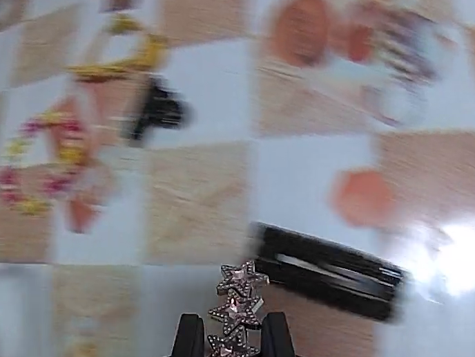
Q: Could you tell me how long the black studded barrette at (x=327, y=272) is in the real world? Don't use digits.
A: Three inches.
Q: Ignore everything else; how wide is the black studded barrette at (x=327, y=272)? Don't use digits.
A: One inch.
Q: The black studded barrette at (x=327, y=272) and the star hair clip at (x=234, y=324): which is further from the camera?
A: The black studded barrette.
